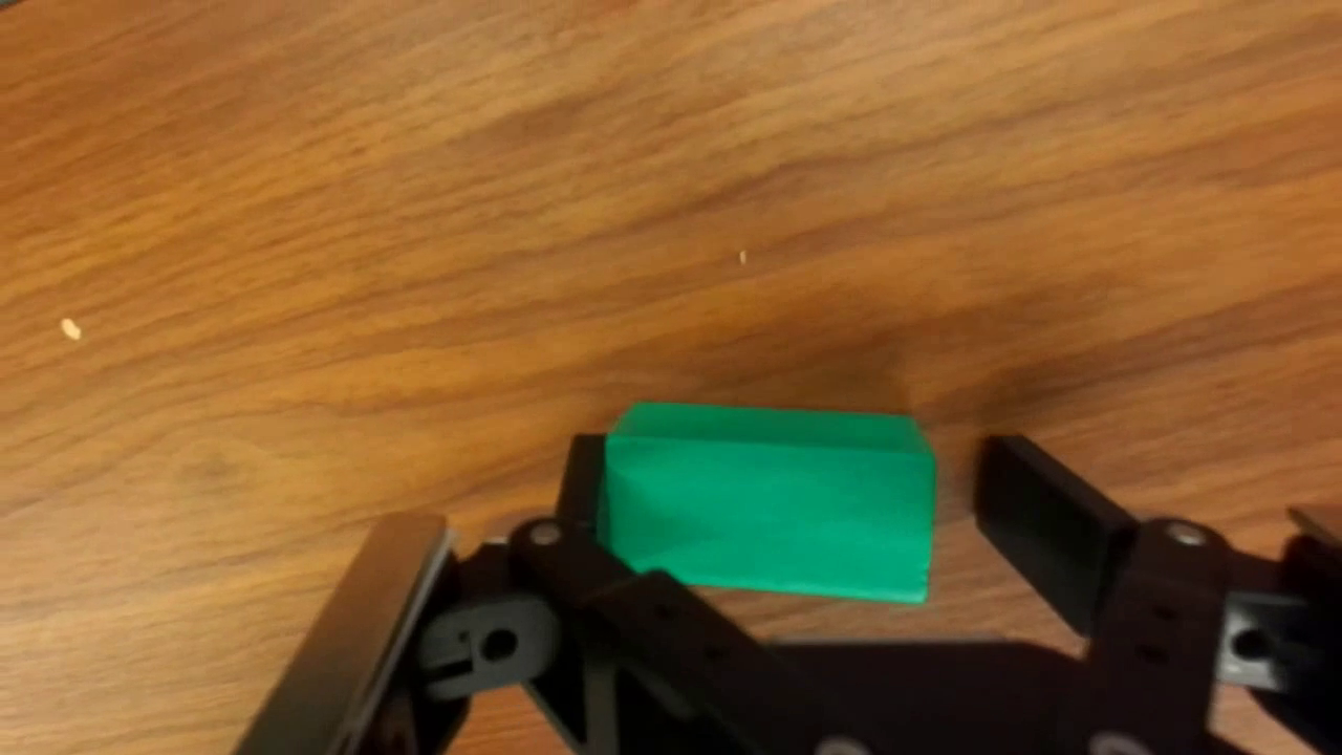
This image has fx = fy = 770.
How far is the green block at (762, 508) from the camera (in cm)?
15.7
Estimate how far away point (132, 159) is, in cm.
18.0
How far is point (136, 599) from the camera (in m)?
0.211
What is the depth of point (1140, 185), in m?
0.146
